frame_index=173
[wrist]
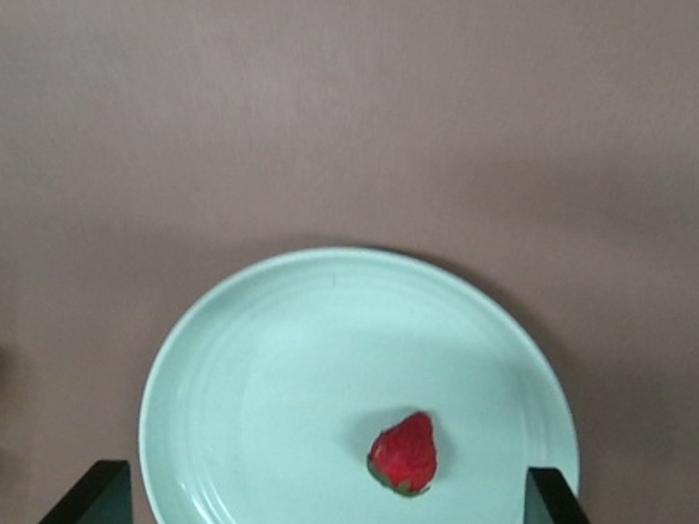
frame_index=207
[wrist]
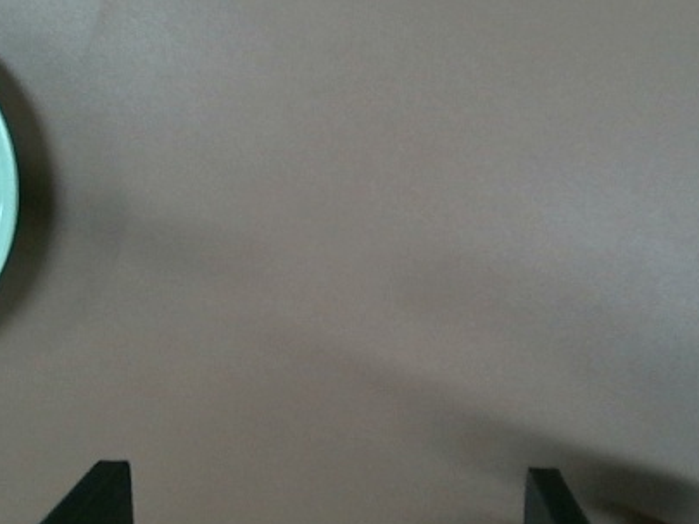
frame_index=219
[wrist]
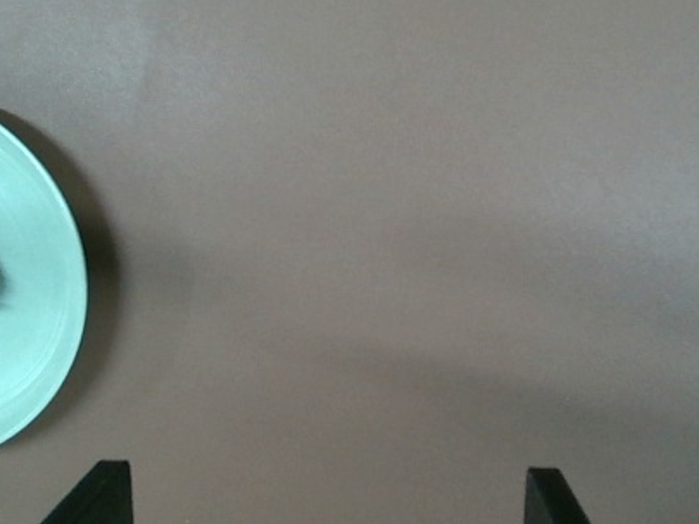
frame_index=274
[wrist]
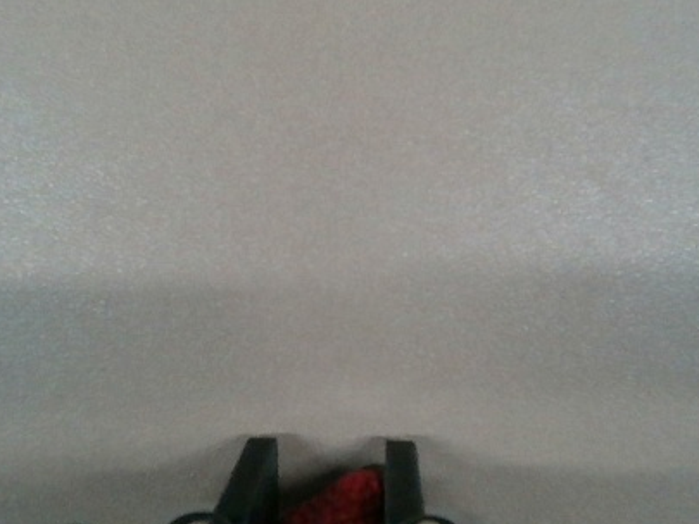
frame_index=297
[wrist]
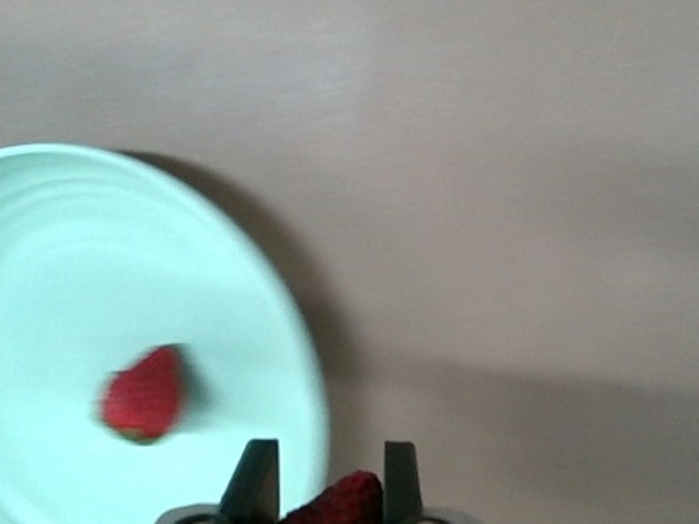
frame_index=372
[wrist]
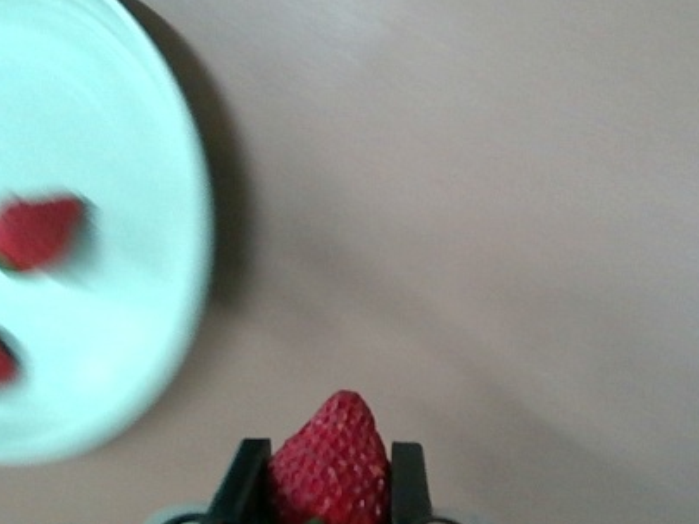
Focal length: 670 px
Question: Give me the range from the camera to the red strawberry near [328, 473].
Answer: roughly 137mm

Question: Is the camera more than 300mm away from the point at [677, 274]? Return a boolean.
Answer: false

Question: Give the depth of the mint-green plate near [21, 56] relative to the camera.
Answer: roughly 257mm

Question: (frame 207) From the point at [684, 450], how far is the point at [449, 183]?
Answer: roughly 207mm

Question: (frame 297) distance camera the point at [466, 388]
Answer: roughly 244mm

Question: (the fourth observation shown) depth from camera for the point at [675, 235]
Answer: roughly 157mm

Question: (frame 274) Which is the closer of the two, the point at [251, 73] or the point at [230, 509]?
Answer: the point at [230, 509]

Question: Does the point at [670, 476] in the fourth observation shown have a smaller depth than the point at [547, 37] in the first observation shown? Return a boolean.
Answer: true

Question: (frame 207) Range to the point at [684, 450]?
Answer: roughly 380mm

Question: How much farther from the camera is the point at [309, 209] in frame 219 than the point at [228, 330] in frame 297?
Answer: 99mm

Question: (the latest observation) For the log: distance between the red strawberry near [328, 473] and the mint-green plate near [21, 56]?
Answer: roughly 210mm

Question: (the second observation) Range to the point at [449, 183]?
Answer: roughly 359mm

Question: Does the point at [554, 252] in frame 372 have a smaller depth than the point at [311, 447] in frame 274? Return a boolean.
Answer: false

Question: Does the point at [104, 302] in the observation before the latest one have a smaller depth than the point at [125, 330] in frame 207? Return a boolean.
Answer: true

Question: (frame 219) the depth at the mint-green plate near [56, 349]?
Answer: roughly 359mm

